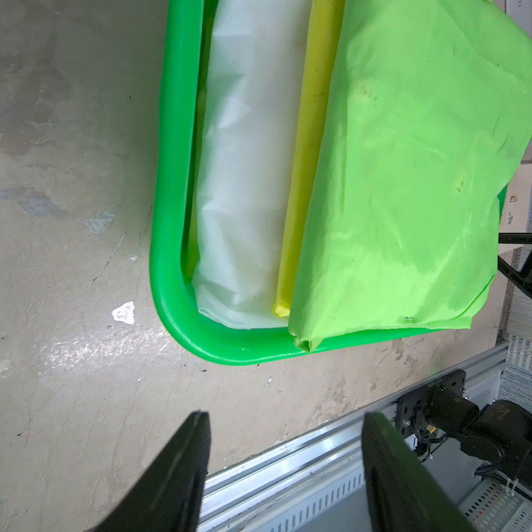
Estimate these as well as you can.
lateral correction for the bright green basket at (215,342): left
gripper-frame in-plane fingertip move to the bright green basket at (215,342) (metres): 0.045 left, then 0.029 down
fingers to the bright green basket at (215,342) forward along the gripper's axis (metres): 0.070
